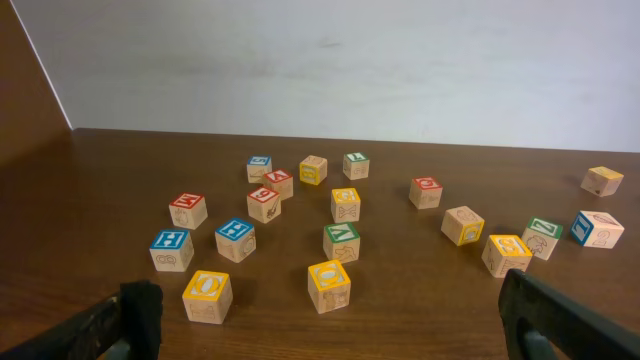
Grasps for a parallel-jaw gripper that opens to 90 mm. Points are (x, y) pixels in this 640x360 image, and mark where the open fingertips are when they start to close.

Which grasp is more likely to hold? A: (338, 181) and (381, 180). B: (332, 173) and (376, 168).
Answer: B

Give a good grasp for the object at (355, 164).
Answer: [[340, 174], [370, 168]]

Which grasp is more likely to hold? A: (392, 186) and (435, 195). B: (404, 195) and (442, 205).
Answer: B

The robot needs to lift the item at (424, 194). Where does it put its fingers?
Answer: [[401, 193], [446, 203]]

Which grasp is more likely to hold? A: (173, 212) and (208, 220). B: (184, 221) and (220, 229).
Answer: A

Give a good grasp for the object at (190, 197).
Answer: [[156, 222], [223, 213]]

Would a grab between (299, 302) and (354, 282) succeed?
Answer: Yes

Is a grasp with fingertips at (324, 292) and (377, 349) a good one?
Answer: No

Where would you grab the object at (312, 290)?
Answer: [[300, 300], [354, 284]]

